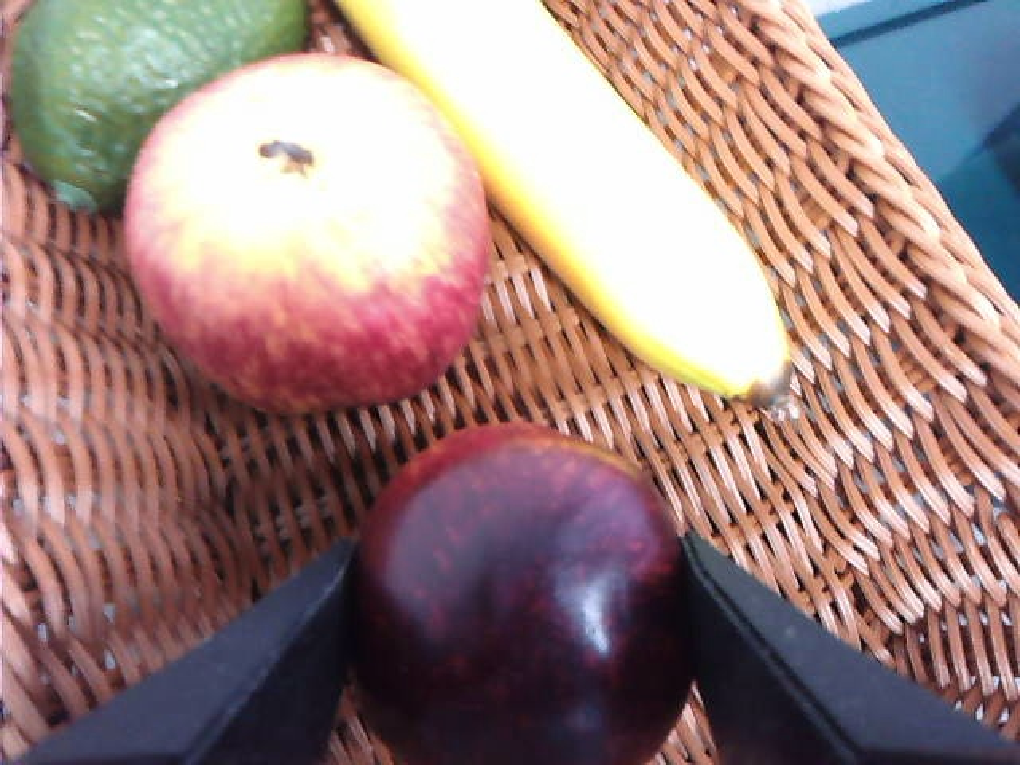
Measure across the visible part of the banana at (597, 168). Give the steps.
True span ≈ 3.7 cm
Endpoints: (521, 234), (646, 127)
Span in pixels = √((646 − 521)² + (234 − 127)²) = 165 px
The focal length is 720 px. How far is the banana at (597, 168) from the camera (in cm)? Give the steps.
Depth = focal length × true span ÷ span in pixels = 720 × 3.7 ÷ 165 = 16.1 cm
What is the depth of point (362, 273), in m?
0.127
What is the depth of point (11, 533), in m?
0.121
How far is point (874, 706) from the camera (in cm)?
7.3
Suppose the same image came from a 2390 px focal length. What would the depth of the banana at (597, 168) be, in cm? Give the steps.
Depth = focal length × true span ÷ span in pixels = 2390 × 3.7 ÷ 165 = 53.6 cm
